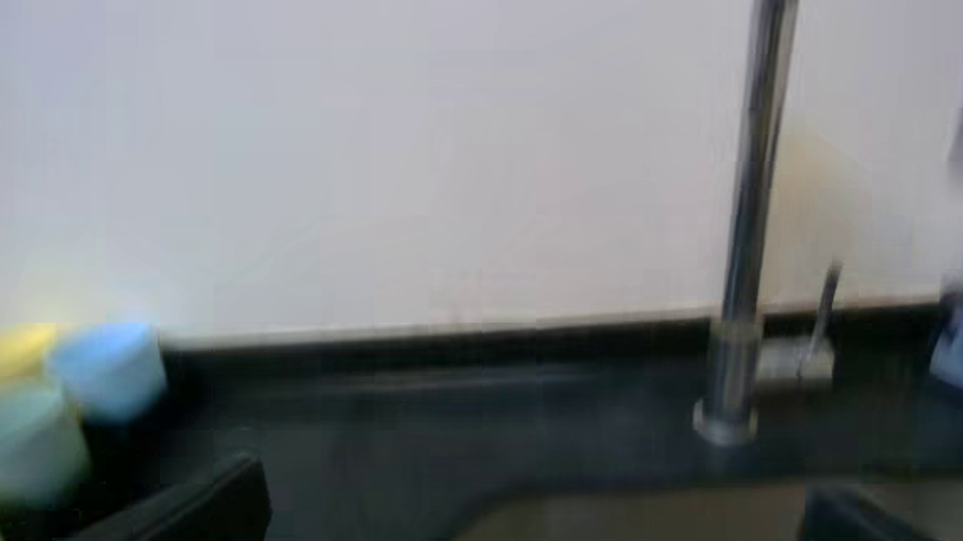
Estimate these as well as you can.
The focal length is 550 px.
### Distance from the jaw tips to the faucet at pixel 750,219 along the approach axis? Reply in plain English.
The remaining forward travel before the fingers are even with the faucet at pixel 750,219 is 27.0cm.

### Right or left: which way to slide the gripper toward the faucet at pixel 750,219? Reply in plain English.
To bring the tool in line with the faucet at pixel 750,219, nudge it right.

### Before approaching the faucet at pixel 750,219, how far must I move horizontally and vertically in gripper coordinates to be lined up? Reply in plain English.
To line the gripper up with the faucet at pixel 750,219 in its own frame, it should move 13.5cm right and 4.4cm down.

